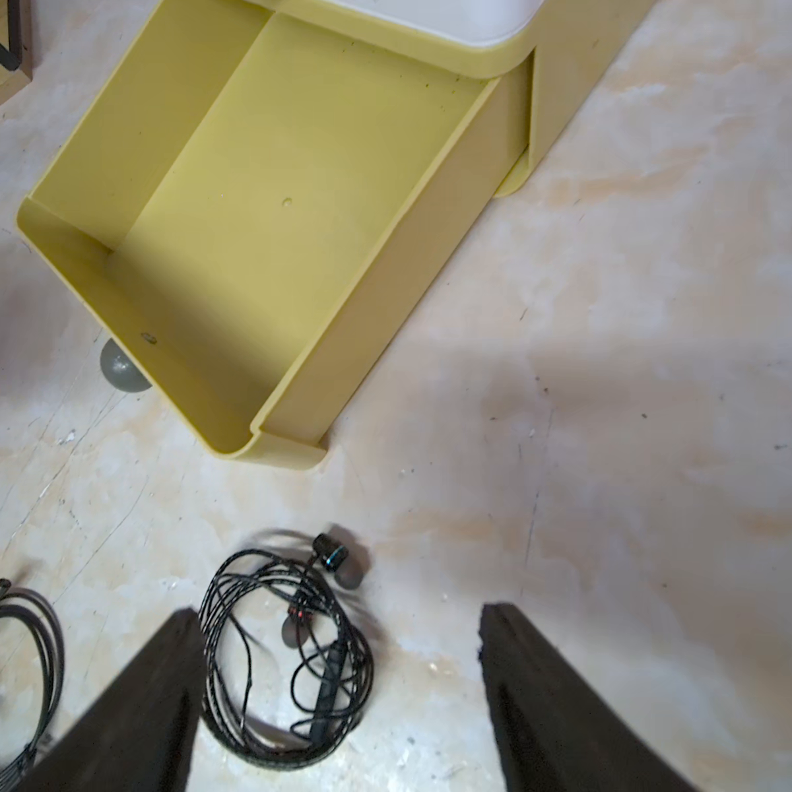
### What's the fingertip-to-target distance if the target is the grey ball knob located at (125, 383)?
0.171 m

